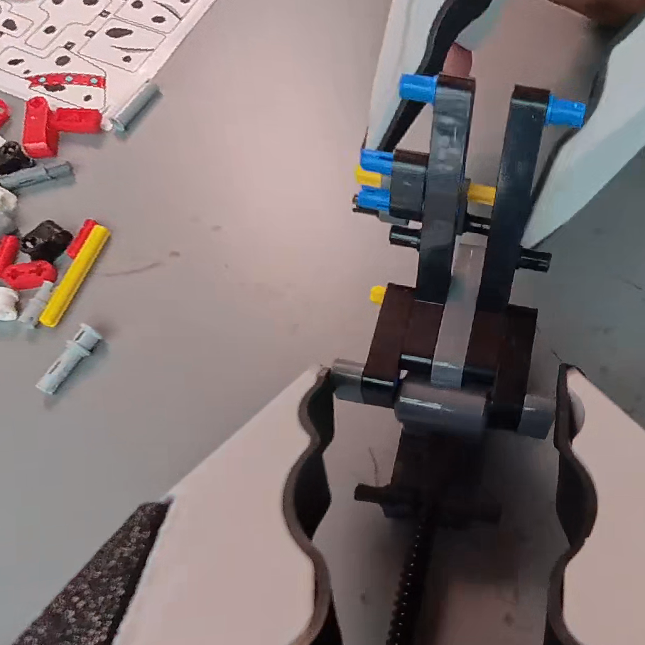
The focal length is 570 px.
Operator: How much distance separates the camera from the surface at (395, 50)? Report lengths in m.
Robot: 0.160 m
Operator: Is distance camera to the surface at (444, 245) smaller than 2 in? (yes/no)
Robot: No
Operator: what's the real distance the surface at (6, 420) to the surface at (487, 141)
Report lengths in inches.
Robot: 7.5 in
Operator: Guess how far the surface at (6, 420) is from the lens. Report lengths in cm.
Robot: 20.2 cm
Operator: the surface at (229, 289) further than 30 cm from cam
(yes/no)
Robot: No
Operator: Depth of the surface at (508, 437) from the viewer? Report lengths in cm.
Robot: 16.5 cm
